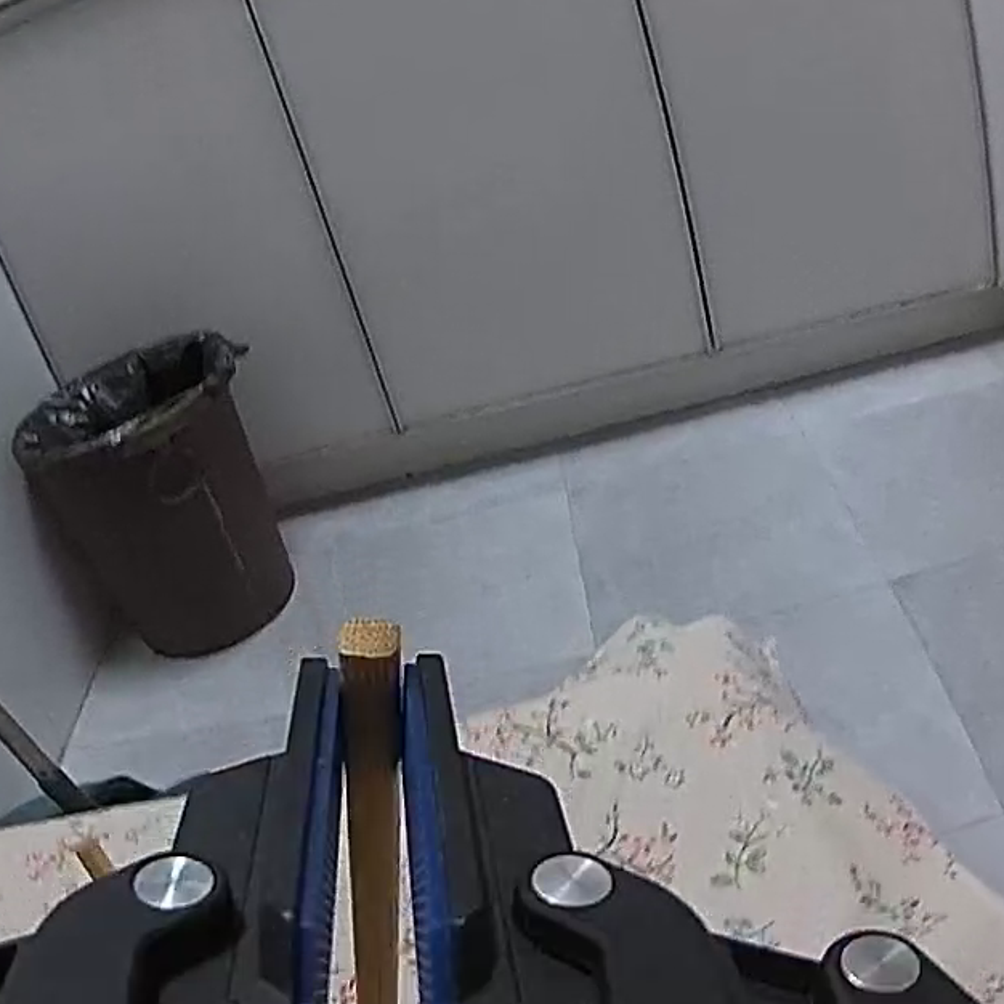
If this image were split down the middle into two tiles, which tile would hold the part of the floral cloth at (679,753), right or left?
=> right
Suppose two grippers wait at opposite side edges of the image. Which one, right or left, has the longer reach to the dark bin at (135,456)?
=> right
